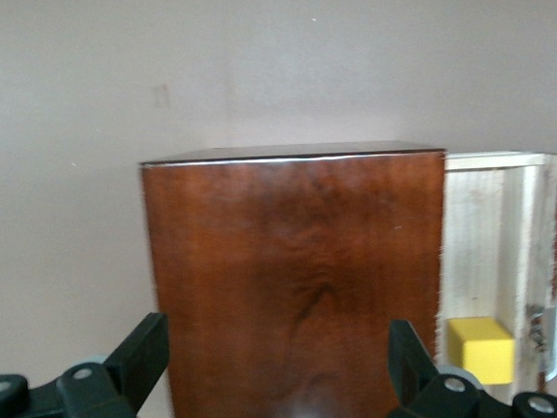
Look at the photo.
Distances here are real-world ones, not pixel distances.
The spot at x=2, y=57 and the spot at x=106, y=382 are 588mm apart.
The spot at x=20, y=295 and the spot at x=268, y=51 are 533mm apart.
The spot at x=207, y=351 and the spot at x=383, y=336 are 162mm apart.
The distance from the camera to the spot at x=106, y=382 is 109mm.
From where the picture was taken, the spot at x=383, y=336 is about 335mm away.
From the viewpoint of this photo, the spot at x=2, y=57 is 518mm away.
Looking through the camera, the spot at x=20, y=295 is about 594mm away.
